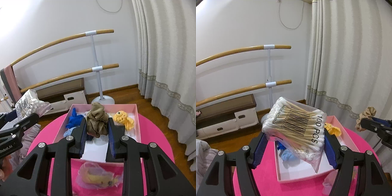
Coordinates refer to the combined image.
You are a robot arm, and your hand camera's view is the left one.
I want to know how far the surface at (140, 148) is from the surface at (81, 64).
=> 153 cm.
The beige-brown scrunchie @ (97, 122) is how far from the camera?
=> 11 cm.
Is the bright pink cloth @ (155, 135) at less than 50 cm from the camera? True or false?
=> True.
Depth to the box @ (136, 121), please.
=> 33 cm.
